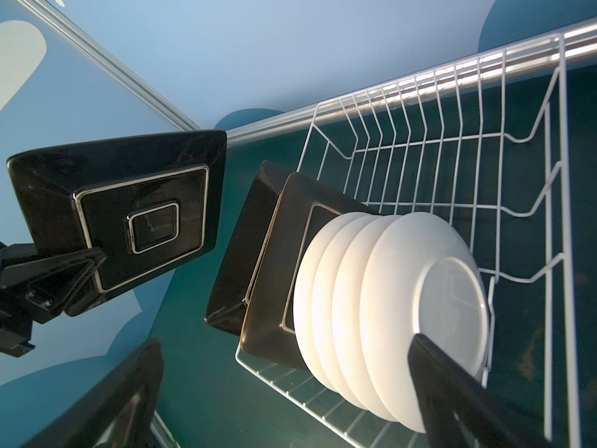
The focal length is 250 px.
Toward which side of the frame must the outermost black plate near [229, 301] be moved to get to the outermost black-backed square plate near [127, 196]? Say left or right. left
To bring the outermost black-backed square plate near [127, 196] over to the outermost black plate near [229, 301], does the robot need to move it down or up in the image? down
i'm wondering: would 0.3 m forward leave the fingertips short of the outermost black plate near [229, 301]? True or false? false
